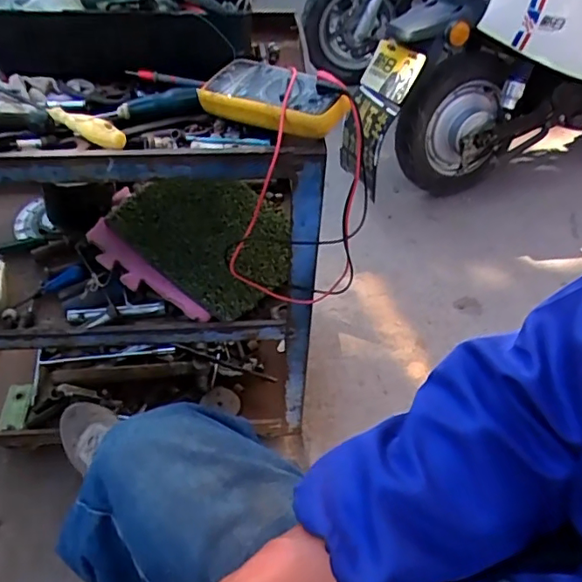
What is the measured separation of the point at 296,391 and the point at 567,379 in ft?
2.117

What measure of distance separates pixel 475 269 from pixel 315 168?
921 mm

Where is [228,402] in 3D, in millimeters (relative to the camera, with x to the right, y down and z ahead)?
(-120, 213, 1066)

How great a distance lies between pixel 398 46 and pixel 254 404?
3.103 ft

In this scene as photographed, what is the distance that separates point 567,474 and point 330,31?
1.952 m

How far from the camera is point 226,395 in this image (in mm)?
1082

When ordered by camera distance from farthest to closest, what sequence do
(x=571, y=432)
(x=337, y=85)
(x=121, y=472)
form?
(x=337, y=85) > (x=121, y=472) > (x=571, y=432)

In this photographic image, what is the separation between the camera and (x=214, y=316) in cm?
82.3

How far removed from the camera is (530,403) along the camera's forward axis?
33.9cm

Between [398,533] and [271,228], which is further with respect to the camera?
[271,228]

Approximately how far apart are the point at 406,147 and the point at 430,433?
3.906 feet

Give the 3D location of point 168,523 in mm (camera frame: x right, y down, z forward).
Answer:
(-93, 176, 421)

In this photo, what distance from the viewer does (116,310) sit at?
836mm

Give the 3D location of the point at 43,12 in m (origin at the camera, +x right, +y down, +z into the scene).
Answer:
(-0.280, -0.315, 0.630)

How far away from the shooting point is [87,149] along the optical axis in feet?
1.938

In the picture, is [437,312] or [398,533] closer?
[398,533]

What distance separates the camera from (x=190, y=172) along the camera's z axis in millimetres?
616

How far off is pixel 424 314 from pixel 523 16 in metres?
0.748

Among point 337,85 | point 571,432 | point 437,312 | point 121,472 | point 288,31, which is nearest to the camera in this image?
point 571,432

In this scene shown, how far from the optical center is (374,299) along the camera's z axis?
4.454 feet

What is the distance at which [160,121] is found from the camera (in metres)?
0.652

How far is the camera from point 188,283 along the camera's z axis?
0.840 meters

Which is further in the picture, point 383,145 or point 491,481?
point 383,145
